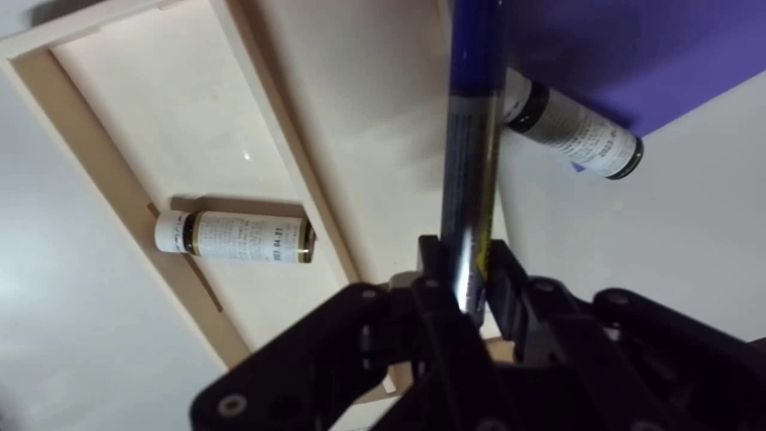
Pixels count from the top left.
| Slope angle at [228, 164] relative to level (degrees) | 1° |
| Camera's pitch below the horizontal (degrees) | 58° |
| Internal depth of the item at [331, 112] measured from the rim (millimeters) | 20 millimeters |
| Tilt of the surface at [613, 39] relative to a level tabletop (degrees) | 0° |
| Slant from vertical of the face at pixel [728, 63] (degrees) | 89° |
